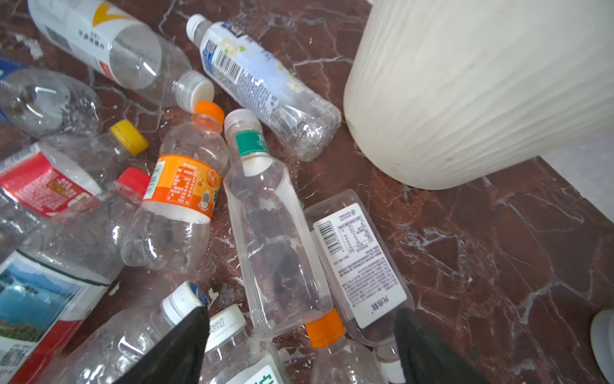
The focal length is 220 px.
Pick the one farther from the gripper's fingertips: the green label or the white-capped bottle located at column 90, row 28?
Answer:
the white-capped bottle
Would the orange-label bottle located at column 184, row 183 have to shift to the right or to the left to be centred horizontally in the shot?
Answer:
right
with the orange-label bottle located at column 184, row 183 as reference, is the white-capped bottle located at column 90, row 28 up or down in the image
Answer:
up
